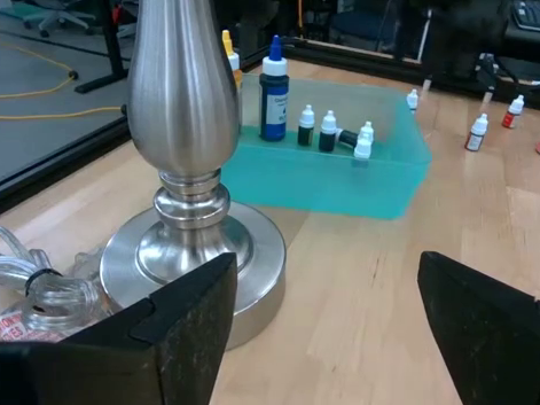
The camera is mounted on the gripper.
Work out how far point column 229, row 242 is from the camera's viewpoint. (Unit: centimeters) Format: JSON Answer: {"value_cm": 25.0}
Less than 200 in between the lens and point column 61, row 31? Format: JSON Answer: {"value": true}
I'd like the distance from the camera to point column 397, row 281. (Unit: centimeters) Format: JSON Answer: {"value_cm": 29.2}
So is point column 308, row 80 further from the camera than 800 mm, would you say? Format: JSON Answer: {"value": false}
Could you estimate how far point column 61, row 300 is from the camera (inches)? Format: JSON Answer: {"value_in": 8.3}
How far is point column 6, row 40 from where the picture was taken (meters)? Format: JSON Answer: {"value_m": 3.506}
